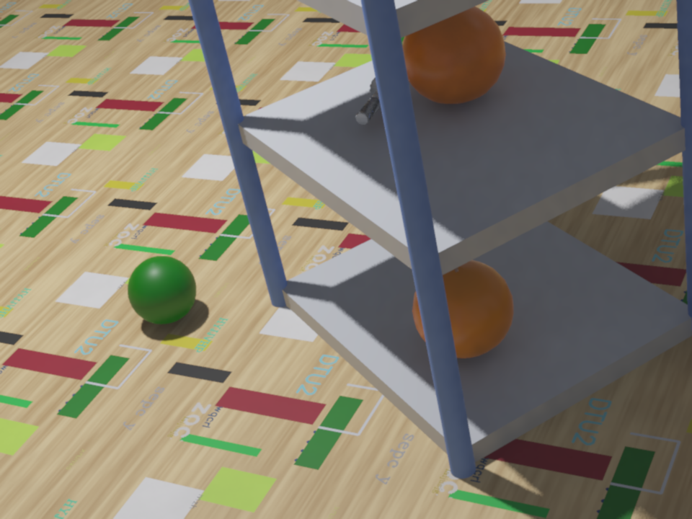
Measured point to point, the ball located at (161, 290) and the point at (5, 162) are 43.8 cm apart.
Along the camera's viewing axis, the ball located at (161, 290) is 96.8 cm out.
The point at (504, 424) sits 80.3 cm from the camera.
